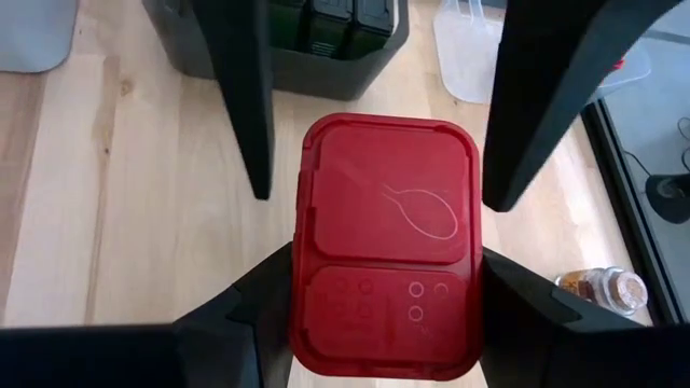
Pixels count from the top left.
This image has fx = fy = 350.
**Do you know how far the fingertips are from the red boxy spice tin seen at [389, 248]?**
2.6 centimeters.

